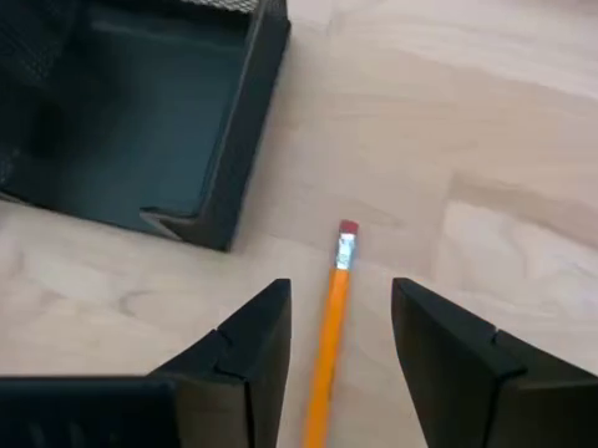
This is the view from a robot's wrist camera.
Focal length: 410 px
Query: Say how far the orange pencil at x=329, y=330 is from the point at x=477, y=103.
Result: 0.116 meters
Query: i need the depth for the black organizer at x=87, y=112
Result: 0.176 meters
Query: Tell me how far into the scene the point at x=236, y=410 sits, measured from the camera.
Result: 0.052 meters
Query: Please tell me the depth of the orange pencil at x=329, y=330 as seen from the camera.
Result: 0.151 meters
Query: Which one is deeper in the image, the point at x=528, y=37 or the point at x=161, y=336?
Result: the point at x=528, y=37
